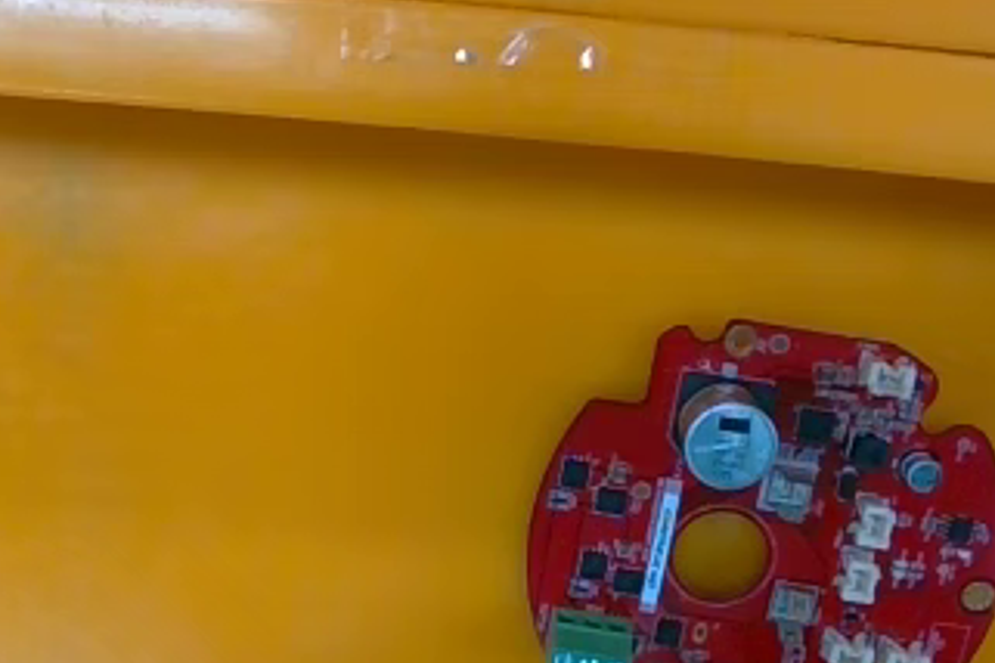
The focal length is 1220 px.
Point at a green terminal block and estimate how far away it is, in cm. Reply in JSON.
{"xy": [609, 652], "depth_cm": 23.2}
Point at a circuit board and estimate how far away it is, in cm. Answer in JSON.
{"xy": [881, 562], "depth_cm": 23.1}
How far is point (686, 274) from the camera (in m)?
0.224
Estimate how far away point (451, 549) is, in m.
0.241
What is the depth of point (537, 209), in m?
0.218
